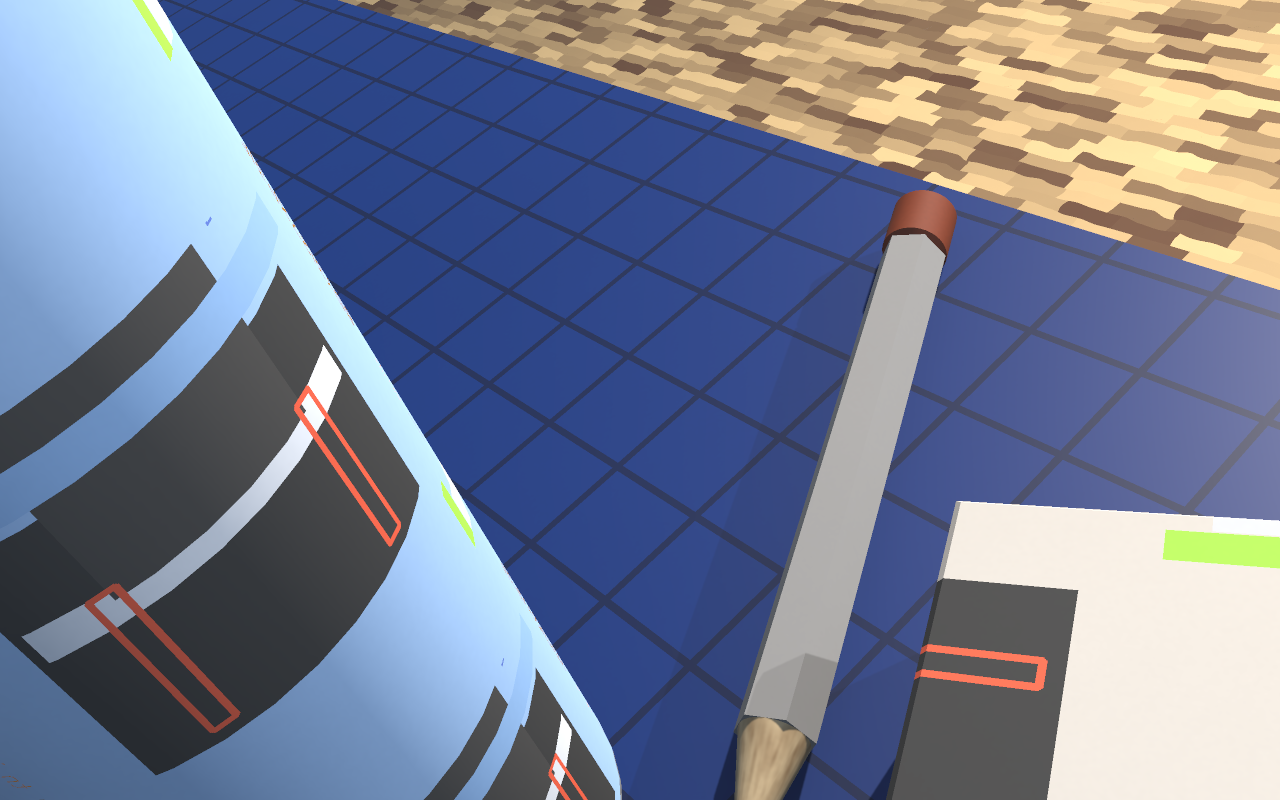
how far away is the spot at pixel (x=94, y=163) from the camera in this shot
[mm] about 83 mm
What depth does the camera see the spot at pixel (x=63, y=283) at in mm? about 82 mm
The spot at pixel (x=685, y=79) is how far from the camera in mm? about 1667 mm
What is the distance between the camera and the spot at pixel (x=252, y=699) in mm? about 103 mm
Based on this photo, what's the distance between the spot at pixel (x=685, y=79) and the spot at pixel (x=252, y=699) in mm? about 1628 mm
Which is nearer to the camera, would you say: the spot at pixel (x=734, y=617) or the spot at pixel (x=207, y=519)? the spot at pixel (x=207, y=519)
